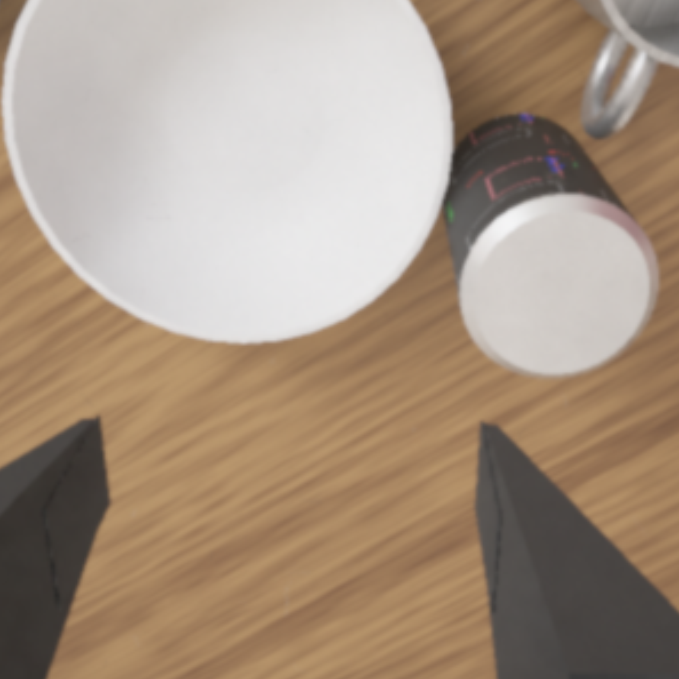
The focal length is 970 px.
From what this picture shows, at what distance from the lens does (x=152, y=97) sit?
0.41 metres

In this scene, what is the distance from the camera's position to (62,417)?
1.592 feet

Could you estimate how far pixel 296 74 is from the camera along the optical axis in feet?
1.33

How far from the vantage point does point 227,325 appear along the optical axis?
0.41m

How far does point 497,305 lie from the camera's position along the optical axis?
1.045ft

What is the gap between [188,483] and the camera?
50.0 cm

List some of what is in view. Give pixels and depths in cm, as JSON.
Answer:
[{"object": "bowl", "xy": [227, 117], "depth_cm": 41.4}, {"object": "can", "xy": [545, 250], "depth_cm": 31.0}]

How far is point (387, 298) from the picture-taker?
0.45 metres

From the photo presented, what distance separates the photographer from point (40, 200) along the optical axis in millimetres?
389
